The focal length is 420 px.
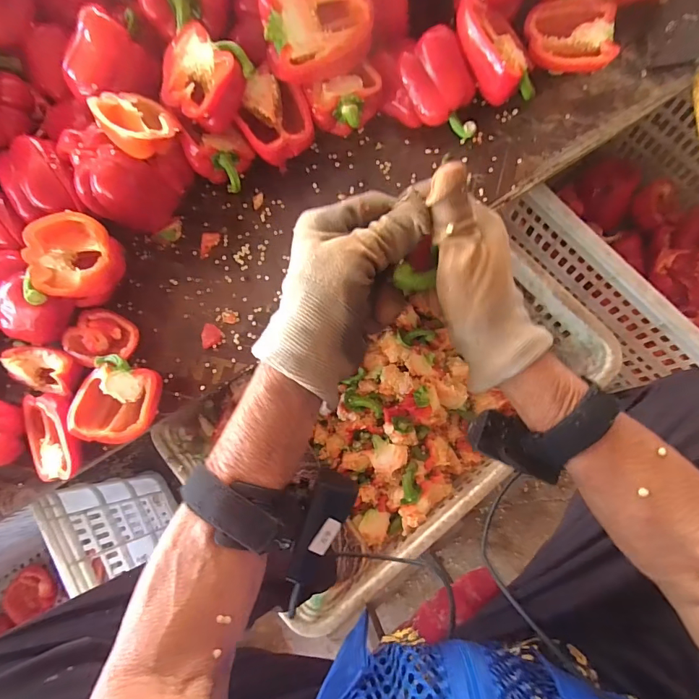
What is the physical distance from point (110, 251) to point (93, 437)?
0.648ft

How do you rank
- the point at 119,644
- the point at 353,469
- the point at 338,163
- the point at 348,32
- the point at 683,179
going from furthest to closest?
the point at 683,179
the point at 353,469
the point at 338,163
the point at 348,32
the point at 119,644

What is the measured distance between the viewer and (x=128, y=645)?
0.708 ft

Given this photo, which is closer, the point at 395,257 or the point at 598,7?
the point at 395,257

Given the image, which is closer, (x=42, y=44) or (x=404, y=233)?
(x=404, y=233)

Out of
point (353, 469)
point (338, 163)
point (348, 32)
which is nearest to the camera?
point (348, 32)

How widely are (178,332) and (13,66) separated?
0.359 meters

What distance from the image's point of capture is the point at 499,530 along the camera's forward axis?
0.712 m

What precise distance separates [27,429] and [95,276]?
195mm

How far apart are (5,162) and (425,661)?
63.2 cm

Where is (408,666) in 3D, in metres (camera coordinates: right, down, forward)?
(0.032, 0.174, 0.214)

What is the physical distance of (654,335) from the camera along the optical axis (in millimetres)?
536

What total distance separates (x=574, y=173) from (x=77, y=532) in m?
1.027

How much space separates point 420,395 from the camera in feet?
1.849

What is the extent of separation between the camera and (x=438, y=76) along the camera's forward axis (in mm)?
463

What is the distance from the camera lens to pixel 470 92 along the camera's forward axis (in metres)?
0.475

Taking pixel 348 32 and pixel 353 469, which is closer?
pixel 348 32

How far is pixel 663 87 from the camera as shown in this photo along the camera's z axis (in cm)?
46.9

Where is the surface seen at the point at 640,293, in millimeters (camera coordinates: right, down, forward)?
(343, -64, 492)

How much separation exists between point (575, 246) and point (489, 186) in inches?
6.18

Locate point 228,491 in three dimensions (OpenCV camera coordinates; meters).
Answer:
(-0.067, 0.079, 0.228)

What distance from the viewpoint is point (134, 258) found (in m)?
0.527

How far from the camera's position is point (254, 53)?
49.5cm
